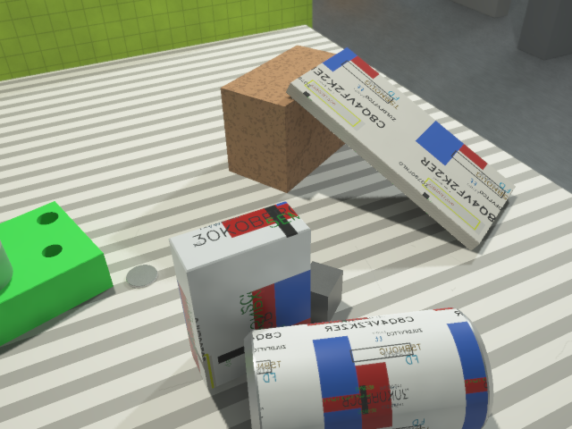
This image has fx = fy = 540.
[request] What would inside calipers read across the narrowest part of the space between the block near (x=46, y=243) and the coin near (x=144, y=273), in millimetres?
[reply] 10 millimetres.
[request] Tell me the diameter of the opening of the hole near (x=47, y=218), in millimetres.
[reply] 16 millimetres.
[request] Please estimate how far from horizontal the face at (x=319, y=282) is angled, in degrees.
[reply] 0°.
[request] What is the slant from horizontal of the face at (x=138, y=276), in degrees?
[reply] 0°.
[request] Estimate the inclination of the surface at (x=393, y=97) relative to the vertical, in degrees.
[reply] 62°.
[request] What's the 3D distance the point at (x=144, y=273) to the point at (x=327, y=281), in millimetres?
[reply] 144 millimetres.
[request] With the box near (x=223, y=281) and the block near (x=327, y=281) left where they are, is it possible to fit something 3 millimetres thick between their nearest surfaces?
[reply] Yes.
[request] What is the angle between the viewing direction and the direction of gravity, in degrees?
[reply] 52°.
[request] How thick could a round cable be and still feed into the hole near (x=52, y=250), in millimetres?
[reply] 14 millimetres.
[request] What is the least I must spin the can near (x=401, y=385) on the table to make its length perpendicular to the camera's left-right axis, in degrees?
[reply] 84°.
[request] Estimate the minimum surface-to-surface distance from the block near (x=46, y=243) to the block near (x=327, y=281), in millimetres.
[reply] 139 millimetres.
